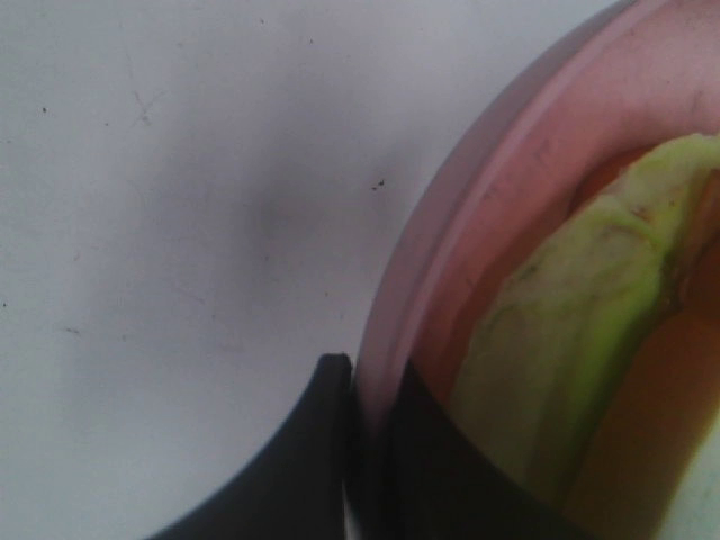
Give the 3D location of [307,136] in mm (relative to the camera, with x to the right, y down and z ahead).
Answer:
(-22, -47, 239)

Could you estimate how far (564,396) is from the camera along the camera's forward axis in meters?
0.11

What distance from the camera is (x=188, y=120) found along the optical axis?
0.22 metres

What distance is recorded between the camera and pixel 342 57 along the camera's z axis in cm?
24.4

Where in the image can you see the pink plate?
(450, 259)

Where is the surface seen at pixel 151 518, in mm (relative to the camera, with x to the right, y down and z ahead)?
(-80, 104, 218)

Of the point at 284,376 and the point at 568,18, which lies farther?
the point at 568,18

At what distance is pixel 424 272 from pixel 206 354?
0.523 ft

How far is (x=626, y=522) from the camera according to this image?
0.10m

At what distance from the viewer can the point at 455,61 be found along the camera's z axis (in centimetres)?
27.0

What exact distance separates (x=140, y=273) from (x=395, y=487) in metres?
0.16

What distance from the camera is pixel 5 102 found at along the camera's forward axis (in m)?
0.19

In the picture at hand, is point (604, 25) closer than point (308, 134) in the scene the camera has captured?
Yes

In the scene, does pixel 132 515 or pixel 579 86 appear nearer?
pixel 579 86

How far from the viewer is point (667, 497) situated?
0.10 metres

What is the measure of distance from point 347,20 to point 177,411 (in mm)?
177

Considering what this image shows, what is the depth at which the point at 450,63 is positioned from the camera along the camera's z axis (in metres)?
0.27

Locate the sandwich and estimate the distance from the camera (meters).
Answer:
[574,326], 0.113 meters

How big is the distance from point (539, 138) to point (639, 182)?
21 mm
